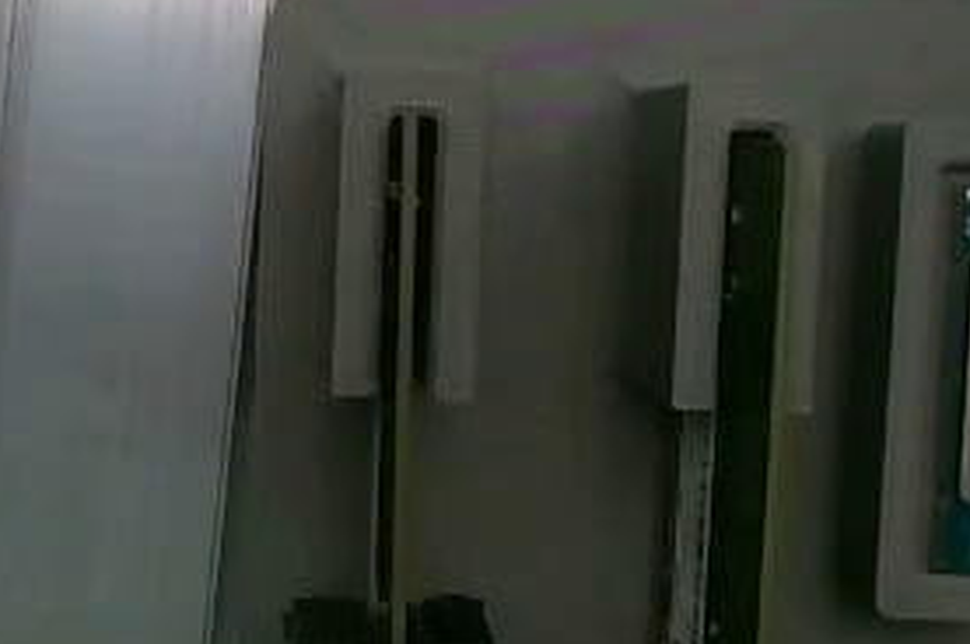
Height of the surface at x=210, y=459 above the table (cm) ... 0.0
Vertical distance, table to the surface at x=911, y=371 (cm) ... 1.8
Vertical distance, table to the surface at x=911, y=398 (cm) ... 1.8
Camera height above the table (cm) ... 17.5
